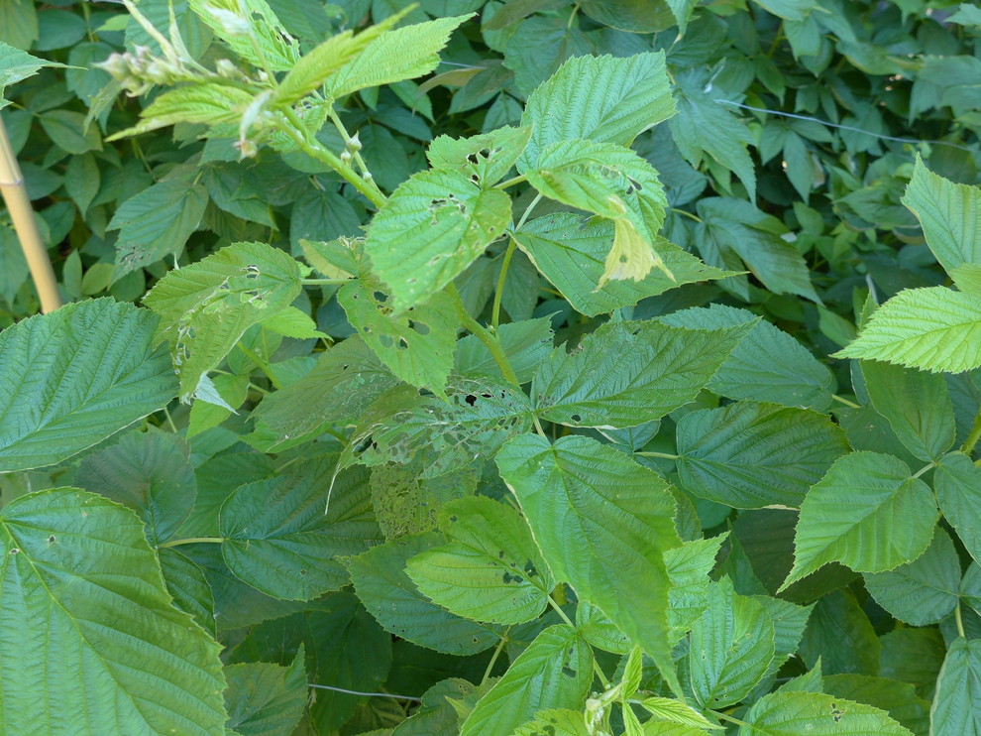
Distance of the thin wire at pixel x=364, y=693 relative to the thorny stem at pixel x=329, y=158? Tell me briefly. Roughly 32.2 cm in a straight line.
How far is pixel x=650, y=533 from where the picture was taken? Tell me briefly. Estimated at 33.0 cm.
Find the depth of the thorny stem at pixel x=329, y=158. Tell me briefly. Looks like 35.1 cm.
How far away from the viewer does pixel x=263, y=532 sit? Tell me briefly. It's roughly 46.0 cm from the lens.
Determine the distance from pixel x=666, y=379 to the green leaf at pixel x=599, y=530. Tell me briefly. Best guess: 8.5 cm.
